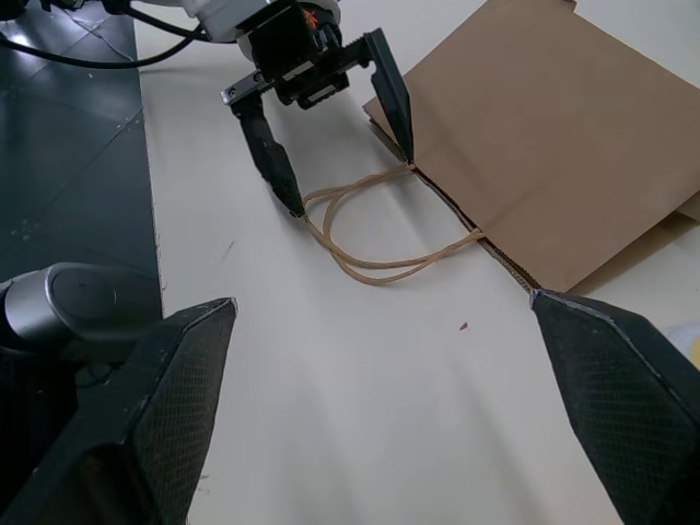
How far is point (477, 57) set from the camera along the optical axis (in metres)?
0.307

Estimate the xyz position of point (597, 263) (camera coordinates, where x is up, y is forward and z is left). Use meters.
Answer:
(-0.001, 0.235, -0.140)

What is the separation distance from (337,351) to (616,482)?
0.169m

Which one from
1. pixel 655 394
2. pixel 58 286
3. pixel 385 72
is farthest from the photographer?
pixel 58 286

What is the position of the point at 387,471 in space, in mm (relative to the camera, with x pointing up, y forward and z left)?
(-99, 201, -21)

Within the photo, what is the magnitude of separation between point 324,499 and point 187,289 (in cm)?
13.9

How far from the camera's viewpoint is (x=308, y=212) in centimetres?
28.6

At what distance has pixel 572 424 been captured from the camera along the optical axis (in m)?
0.087

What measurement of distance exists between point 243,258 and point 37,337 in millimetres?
203

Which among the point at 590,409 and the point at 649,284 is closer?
the point at 590,409

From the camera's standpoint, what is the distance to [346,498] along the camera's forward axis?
0.639 ft

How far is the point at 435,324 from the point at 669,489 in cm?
18.3

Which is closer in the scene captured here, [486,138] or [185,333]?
[185,333]

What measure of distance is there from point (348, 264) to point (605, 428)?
0.646 feet

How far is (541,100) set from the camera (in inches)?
11.04

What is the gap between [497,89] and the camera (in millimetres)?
293

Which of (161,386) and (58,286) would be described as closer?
(161,386)

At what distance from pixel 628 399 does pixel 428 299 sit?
0.601ft

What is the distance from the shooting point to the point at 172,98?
1.134 ft

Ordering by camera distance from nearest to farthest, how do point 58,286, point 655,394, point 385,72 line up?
1. point 655,394
2. point 385,72
3. point 58,286

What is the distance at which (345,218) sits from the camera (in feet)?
0.929

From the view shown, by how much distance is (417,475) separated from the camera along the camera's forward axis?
20.0 cm

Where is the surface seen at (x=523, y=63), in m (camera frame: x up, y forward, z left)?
(0.136, 0.293, -0.123)
